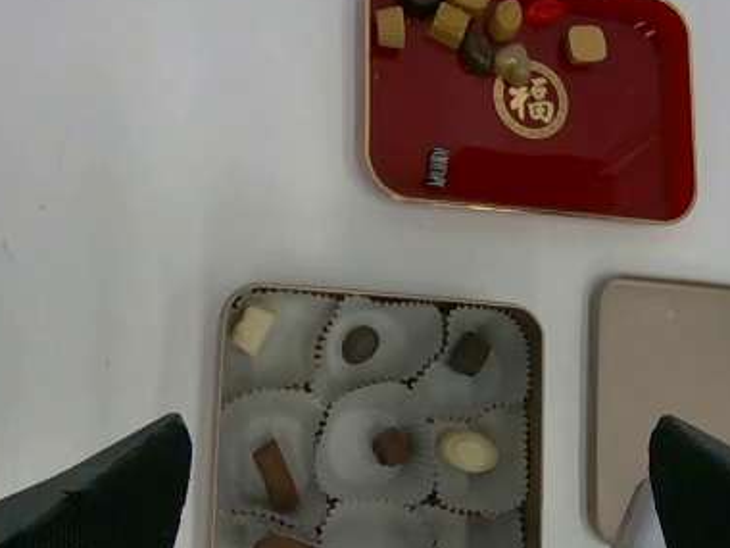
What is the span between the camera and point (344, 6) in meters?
0.502

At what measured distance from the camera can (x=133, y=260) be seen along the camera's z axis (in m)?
0.443

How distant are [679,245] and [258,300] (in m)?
0.302

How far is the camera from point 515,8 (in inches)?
20.16

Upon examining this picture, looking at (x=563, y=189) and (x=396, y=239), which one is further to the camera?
(x=563, y=189)

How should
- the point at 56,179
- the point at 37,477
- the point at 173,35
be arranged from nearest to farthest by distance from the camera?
1. the point at 37,477
2. the point at 56,179
3. the point at 173,35

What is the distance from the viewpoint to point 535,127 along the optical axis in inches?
20.28

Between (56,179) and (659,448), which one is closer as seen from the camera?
(659,448)

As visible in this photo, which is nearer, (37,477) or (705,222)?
(37,477)

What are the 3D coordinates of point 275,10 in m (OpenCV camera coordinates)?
(-0.054, -0.162, 0.491)

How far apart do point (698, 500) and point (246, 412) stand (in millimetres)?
334

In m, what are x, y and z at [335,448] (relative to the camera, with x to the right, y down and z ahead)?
(-0.017, 0.104, 0.445)

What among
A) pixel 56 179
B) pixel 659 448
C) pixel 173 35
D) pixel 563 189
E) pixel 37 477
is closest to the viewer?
pixel 659 448

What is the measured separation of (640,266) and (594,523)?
18.1 centimetres

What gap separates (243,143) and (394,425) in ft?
0.632

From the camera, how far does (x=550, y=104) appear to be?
521 mm

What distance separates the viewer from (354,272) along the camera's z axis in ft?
1.545

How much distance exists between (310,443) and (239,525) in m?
0.060

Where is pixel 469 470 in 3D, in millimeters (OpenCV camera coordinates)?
(64, 120, 451)

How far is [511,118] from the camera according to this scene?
0.512 m

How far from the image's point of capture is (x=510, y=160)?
506mm

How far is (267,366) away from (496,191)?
190 mm

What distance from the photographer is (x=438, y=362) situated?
46.5cm
